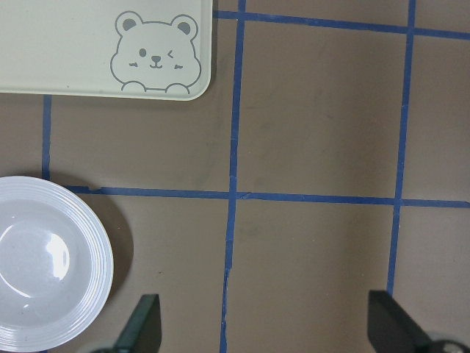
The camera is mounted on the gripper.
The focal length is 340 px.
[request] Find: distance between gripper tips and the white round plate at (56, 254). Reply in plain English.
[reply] It's 38.2 centimeters.
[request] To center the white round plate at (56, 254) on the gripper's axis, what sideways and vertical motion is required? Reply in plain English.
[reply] Shift 24.9 centimeters left and 7.5 centimeters down.
